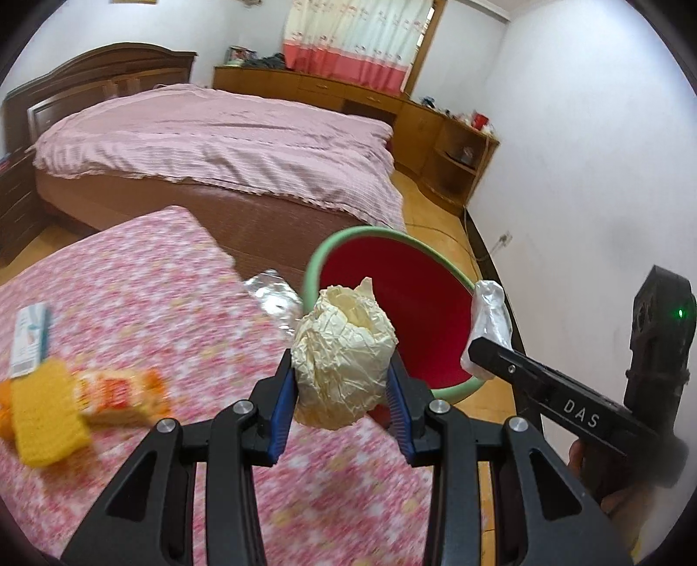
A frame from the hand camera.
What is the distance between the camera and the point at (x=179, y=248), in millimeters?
approximately 276 mm

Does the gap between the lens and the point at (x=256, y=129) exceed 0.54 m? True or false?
true

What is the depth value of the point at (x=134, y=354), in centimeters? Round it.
approximately 17 cm

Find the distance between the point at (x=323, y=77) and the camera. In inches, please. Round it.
approximately 86 in

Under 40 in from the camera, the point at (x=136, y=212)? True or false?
true

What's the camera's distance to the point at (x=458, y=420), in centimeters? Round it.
approximately 7 cm

